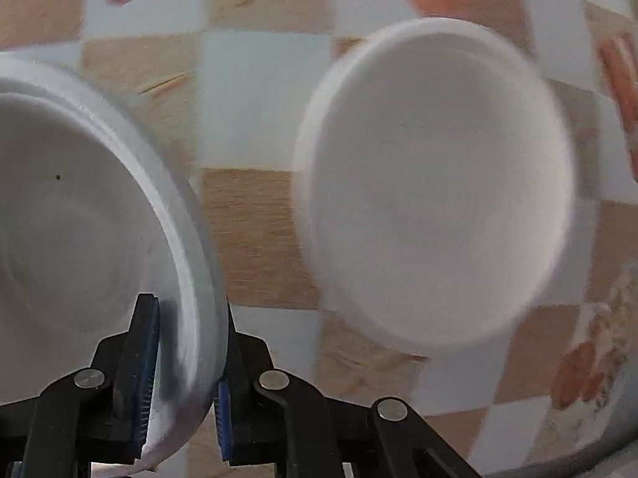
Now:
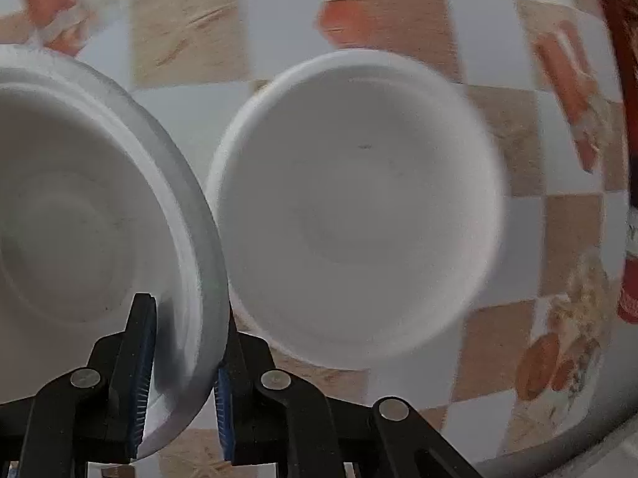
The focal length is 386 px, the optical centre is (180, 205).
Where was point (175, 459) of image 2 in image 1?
[203, 448]
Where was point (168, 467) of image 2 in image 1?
[194, 456]
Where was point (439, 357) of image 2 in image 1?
[490, 354]
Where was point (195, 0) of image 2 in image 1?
out of view
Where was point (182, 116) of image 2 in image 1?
[258, 64]
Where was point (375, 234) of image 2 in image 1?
[450, 215]
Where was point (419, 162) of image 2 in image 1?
[499, 144]
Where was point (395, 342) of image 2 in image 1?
[470, 330]
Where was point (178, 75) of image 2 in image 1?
[256, 20]
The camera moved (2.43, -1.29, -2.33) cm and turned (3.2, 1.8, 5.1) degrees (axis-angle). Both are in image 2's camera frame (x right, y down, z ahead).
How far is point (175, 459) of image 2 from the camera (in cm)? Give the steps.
In image 1: (203, 448)
Lens distortion: too large to triangulate
Depth by eye ≈ 21.0 cm
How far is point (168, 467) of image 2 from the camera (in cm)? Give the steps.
In image 1: (194, 456)
Lens distortion: too large to triangulate
Depth by eye ≈ 21.1 cm
